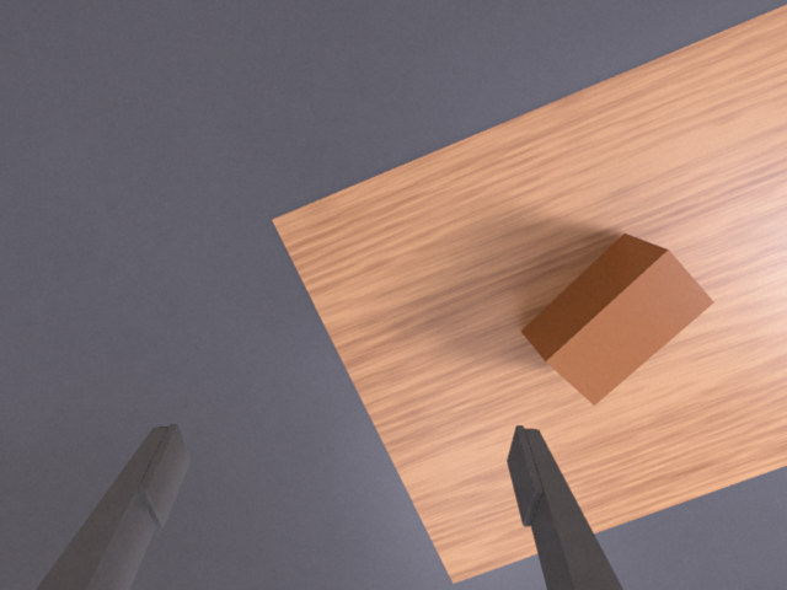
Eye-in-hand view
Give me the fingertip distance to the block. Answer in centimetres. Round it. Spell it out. Sixteen centimetres
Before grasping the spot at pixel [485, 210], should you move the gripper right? Yes
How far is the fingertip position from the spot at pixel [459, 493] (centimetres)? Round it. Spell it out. Twenty centimetres
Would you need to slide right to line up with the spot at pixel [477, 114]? Yes
